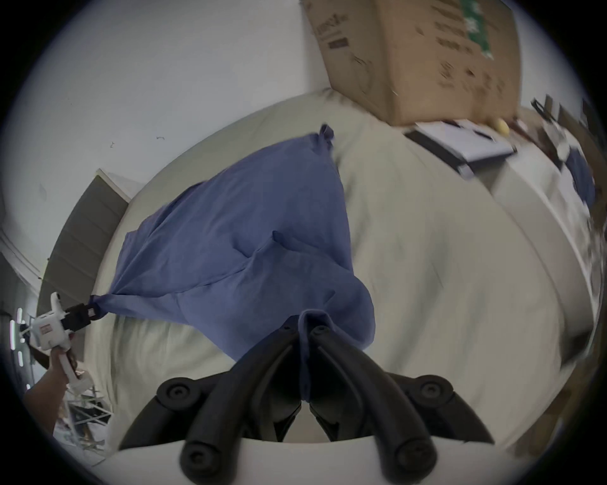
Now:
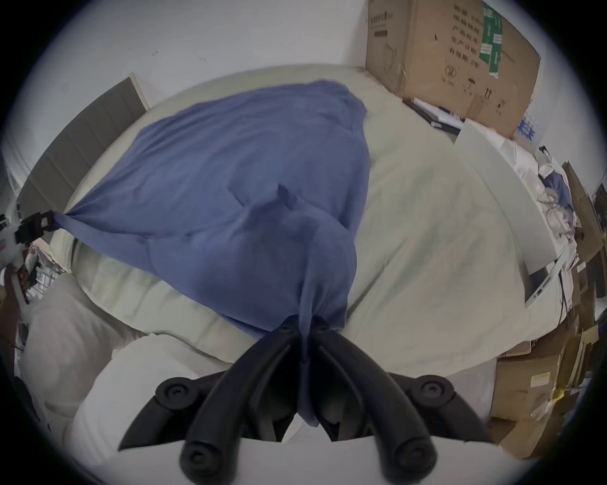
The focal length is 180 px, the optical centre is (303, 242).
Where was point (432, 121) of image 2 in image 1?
[459, 163]
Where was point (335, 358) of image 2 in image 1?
on the gripper
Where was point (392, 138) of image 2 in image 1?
[432, 253]
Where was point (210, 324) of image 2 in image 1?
out of view
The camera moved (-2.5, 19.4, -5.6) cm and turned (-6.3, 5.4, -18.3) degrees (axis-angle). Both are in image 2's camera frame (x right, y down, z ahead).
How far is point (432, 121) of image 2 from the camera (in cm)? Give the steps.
Match in image 1: (459, 163)
Lens distortion: too large to triangulate
Depth ≈ 26.4 cm
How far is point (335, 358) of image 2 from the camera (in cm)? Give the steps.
Match in image 1: it moves with the camera, so can't triangulate
Depth ≈ 6.3 cm
